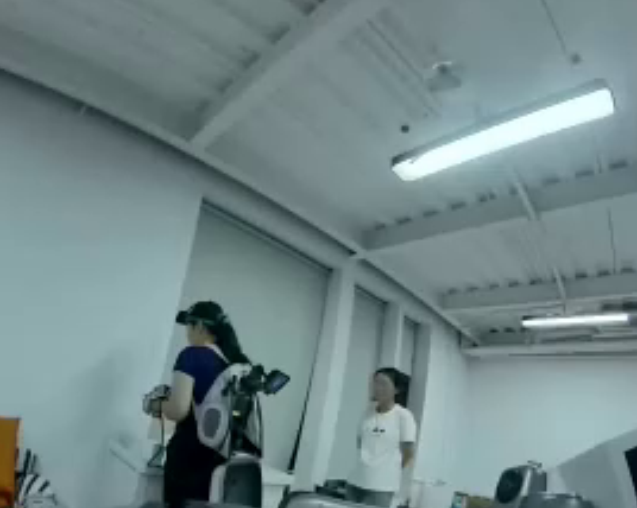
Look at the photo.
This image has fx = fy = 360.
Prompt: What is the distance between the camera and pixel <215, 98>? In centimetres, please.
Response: Maybe 228 centimetres.

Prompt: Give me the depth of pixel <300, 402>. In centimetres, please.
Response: Approximately 311 centimetres.

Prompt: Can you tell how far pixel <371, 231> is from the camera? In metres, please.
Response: Looks like 3.71 metres.

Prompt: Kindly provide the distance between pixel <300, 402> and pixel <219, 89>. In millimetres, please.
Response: Roughly 2579 millimetres.

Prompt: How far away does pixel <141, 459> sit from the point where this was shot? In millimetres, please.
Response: Roughly 1383 millimetres.

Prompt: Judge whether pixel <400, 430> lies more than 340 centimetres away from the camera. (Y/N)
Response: N

